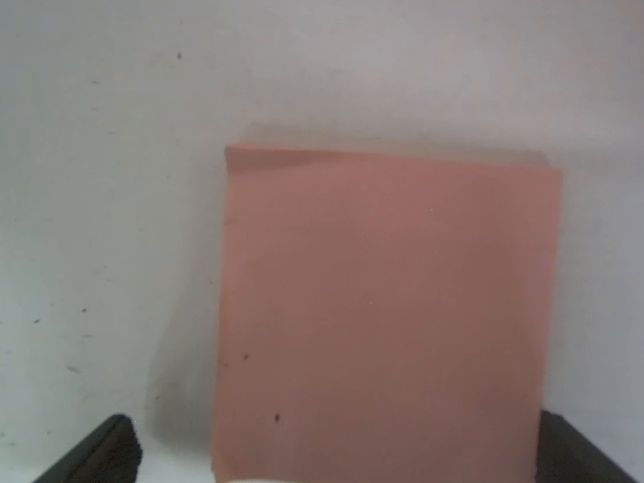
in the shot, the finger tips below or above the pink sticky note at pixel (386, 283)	below
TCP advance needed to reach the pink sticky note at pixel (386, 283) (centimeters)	1.3
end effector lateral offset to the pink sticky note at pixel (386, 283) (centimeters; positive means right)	1.0
